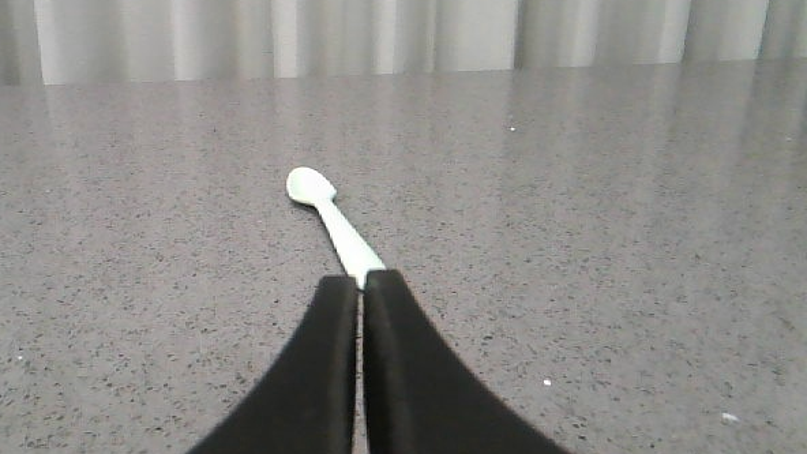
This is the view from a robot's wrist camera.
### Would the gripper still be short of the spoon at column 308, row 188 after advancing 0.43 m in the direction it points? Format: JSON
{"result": false}

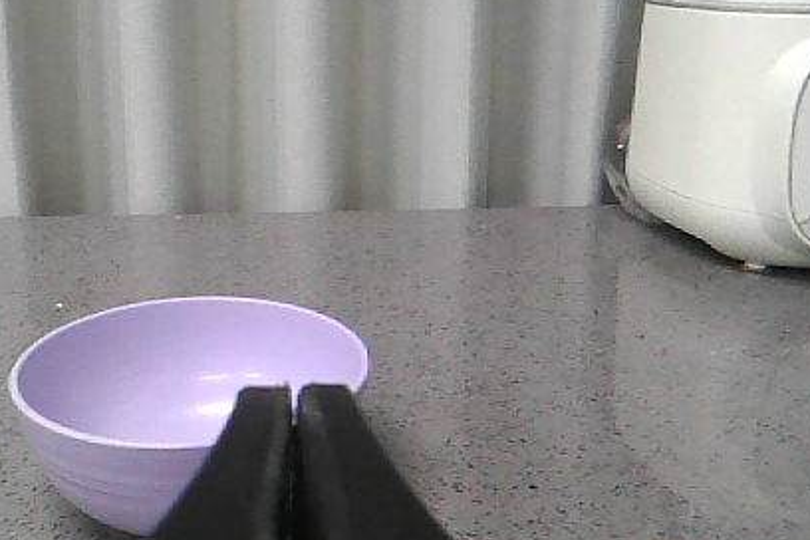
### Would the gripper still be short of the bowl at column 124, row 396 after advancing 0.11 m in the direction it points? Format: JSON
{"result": true}

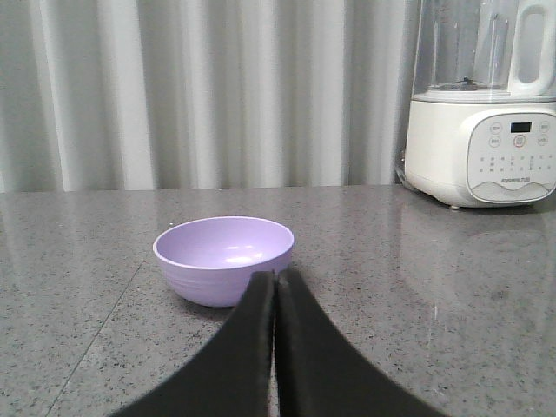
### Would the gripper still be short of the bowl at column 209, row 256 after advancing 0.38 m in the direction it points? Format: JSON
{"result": false}

